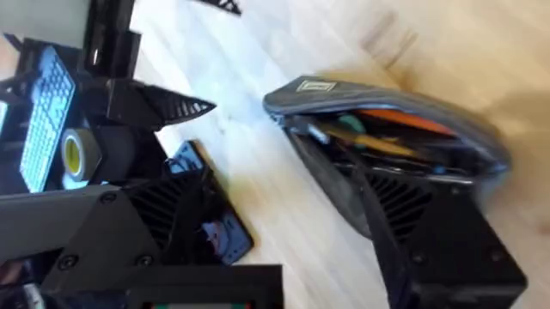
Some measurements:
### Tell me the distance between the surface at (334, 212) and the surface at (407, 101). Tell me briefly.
18.7 cm

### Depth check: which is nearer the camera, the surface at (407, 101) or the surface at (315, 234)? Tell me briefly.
Looks like the surface at (407, 101).

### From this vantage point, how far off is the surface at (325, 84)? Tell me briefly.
Looks like 32.6 cm.

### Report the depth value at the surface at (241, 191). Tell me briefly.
I'd say 46.0 cm.

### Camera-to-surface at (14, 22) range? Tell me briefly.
Close to 23.0 cm.

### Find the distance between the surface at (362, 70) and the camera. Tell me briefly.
It's 33.9 cm away.

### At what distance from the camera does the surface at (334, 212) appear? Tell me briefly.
Estimated at 37.4 cm.

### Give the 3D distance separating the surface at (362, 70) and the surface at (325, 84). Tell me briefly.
It's about 4.7 cm.

